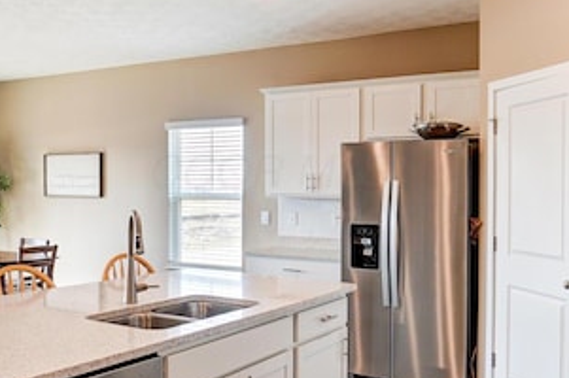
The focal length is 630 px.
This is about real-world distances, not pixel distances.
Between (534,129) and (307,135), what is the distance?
79.4 inches

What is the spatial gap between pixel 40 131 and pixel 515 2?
5424 millimetres

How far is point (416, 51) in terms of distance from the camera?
5057mm

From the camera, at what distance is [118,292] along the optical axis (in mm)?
2948

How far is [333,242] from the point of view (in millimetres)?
5379

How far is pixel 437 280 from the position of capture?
13.8ft

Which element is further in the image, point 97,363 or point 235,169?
point 235,169

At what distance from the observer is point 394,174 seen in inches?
173

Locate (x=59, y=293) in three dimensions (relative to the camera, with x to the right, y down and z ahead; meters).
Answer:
(-1.02, 0.47, 2.86)

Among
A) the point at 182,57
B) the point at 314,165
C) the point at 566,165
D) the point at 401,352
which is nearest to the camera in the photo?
the point at 566,165

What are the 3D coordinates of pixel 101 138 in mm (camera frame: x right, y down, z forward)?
(-1972, -542, 6752)

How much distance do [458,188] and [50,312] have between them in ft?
8.80

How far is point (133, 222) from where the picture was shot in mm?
2687

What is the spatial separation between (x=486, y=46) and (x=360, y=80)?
1379 mm

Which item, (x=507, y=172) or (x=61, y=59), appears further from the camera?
(x=61, y=59)

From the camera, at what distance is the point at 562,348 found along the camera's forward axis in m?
3.34

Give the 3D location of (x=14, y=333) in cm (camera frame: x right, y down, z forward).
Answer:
(-89, 48, 209)

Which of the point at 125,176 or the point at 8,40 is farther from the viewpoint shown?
the point at 125,176

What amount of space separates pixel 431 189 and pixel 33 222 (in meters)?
4.98

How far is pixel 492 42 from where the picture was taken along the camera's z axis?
3.96 metres

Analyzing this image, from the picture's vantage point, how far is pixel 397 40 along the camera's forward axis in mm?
5132

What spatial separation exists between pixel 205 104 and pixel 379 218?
2.40m

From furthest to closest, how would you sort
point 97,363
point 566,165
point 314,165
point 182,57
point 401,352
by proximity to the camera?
point 182,57
point 314,165
point 401,352
point 566,165
point 97,363
